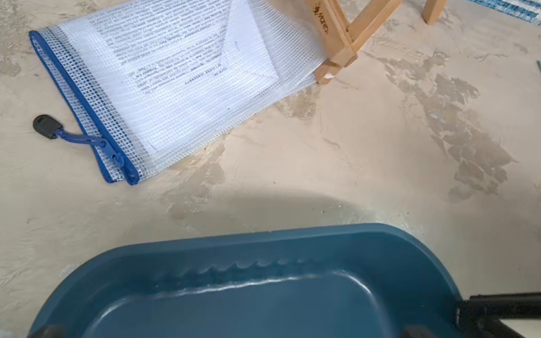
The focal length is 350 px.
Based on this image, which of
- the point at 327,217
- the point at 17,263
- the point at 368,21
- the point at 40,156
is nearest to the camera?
the point at 17,263

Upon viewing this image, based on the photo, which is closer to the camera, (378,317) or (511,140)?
(378,317)

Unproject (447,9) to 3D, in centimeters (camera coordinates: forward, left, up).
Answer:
(51.1, -25.0, 21.6)

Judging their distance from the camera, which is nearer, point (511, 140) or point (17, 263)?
point (17, 263)

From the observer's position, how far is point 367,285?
0.27 metres

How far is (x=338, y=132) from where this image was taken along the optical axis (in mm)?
344

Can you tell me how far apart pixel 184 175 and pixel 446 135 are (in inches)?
11.27

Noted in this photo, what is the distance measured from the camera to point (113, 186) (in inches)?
9.83

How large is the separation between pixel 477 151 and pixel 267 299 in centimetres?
28.8

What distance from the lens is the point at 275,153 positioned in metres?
0.31

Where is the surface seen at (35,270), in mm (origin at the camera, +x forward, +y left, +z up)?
(212, 150, -61)

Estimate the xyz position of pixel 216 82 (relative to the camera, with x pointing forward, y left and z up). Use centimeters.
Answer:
(31.9, 5.3, 7.7)

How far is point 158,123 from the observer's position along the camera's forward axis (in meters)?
0.28

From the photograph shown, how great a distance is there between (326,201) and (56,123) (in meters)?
0.23

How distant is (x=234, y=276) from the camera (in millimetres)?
238

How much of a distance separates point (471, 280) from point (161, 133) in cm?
28.6

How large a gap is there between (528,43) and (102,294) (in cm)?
62.6

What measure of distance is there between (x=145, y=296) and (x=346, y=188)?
0.19 metres

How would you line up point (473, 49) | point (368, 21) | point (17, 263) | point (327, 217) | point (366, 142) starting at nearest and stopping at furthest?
point (17, 263), point (327, 217), point (368, 21), point (366, 142), point (473, 49)

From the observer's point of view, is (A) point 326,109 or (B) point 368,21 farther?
(A) point 326,109

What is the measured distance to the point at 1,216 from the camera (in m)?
0.22

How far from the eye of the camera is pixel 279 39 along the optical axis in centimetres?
36.3

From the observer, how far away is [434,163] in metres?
0.37
